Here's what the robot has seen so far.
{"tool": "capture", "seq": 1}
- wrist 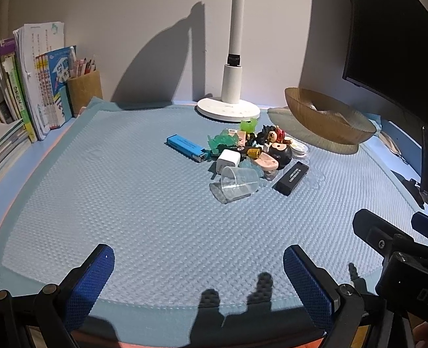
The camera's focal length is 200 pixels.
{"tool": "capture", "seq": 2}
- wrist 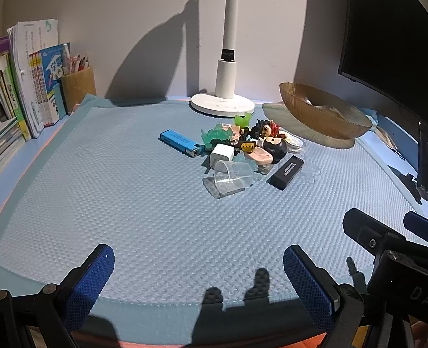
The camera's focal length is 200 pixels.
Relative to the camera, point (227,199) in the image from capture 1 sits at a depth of two hundred forty-eight millimetres.
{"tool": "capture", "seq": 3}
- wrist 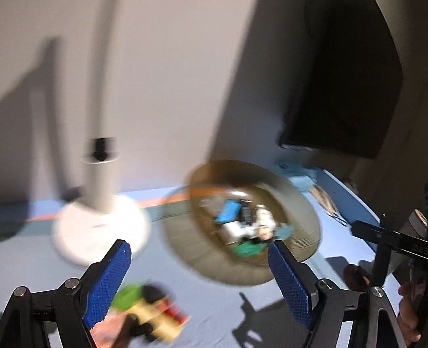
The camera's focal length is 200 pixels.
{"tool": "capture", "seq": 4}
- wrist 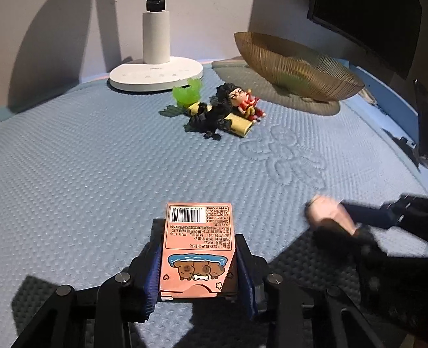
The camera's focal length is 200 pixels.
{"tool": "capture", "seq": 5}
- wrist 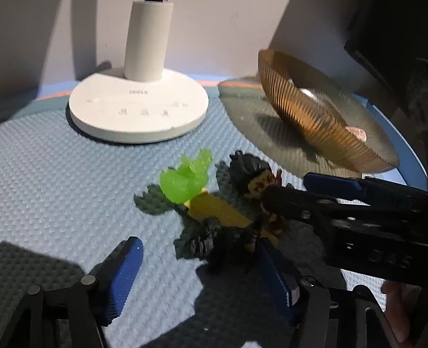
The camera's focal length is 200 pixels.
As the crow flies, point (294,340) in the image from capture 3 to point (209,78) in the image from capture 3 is four hundred fifty-five millimetres.
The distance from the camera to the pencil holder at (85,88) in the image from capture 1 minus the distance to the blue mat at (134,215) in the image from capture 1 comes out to one hundred ninety-nine millimetres.
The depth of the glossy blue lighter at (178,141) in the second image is three hundred twelve millimetres.
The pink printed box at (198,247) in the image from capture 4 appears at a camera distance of one hundred millimetres.
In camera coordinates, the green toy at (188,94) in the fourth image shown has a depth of two hundred six millimetres.
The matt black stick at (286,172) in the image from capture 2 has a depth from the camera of two hundred seventy-four millimetres.
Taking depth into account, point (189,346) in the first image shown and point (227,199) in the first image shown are one hundred seventy-one millimetres apart.
